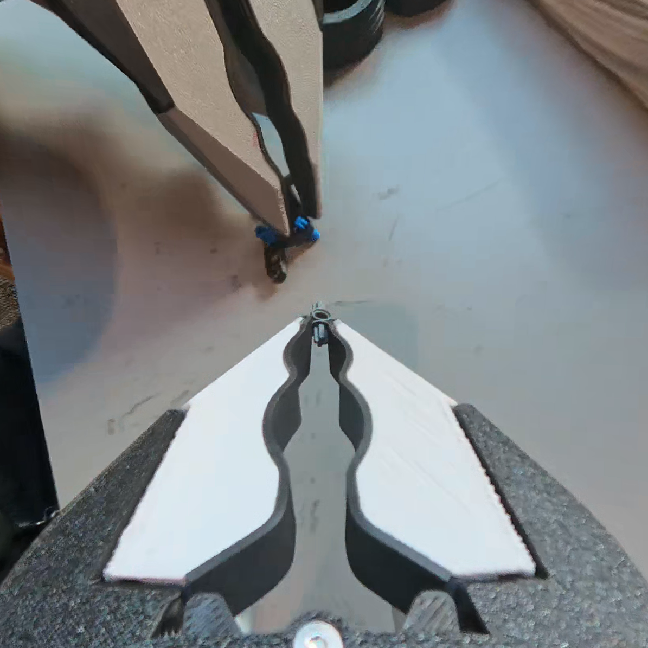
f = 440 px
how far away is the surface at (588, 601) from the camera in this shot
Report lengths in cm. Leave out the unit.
5.7

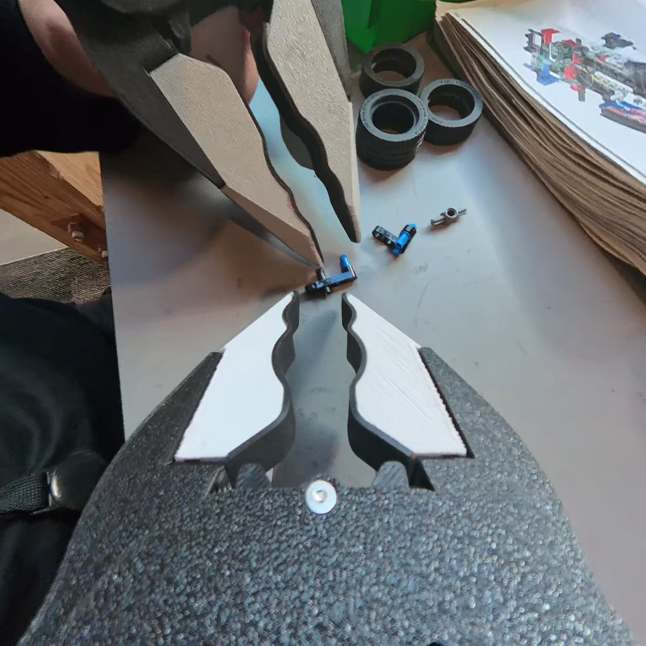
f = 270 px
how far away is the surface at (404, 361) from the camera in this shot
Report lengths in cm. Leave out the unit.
9.1

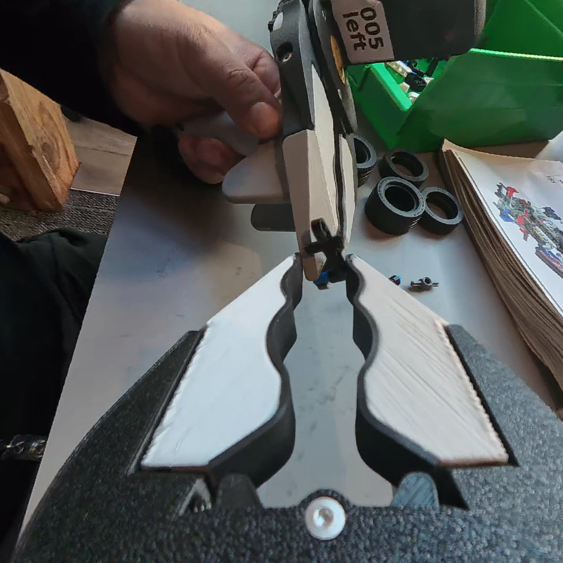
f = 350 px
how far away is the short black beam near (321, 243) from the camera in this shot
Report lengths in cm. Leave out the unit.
15.2

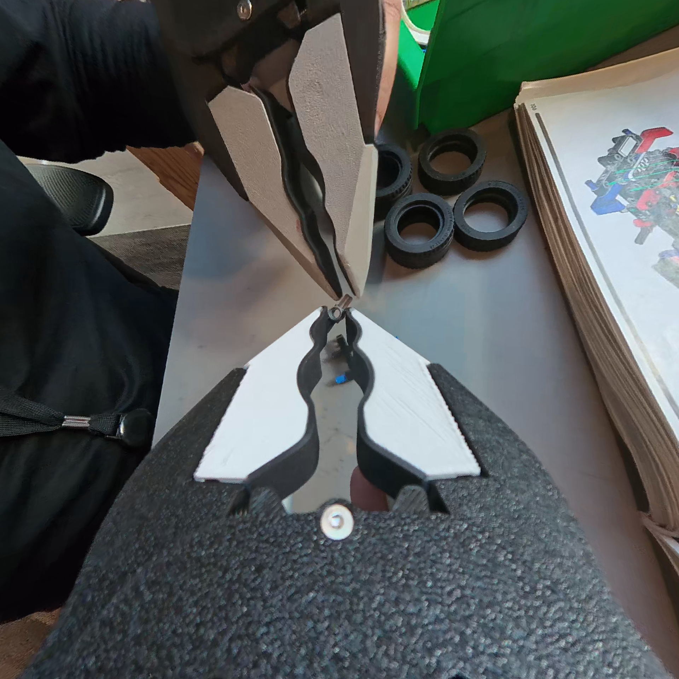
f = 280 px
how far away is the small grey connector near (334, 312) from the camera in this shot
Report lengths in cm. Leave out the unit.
14.7

